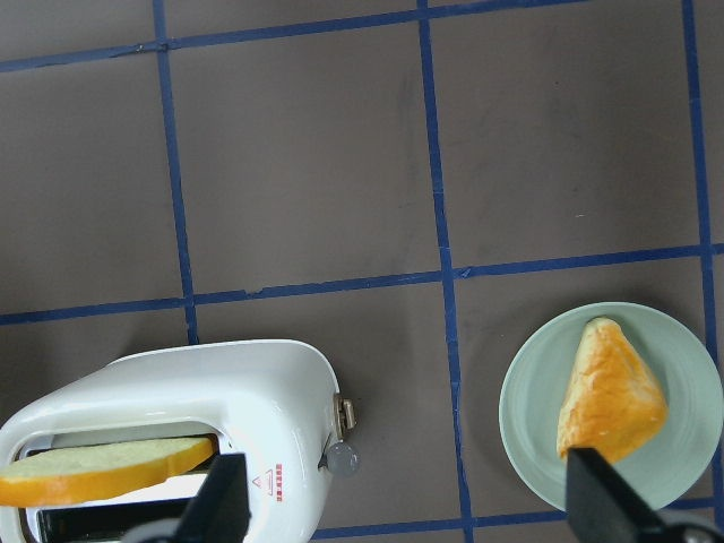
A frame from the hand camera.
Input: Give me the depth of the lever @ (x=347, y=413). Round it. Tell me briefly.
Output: Somewhere near 45 centimetres.
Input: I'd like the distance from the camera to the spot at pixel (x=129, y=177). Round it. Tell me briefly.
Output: About 49 centimetres from the camera.
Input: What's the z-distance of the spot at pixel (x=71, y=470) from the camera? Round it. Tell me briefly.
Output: About 28 centimetres.
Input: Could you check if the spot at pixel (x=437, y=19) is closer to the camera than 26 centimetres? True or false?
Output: false
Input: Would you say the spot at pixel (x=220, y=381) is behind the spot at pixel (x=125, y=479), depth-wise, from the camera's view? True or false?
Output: true
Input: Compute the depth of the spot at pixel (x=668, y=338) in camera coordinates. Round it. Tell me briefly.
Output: Approximately 48 centimetres.
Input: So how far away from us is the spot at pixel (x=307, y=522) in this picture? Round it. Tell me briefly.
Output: Close to 35 centimetres.
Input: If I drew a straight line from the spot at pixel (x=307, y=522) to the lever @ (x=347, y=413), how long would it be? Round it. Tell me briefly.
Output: That's roughly 12 centimetres.
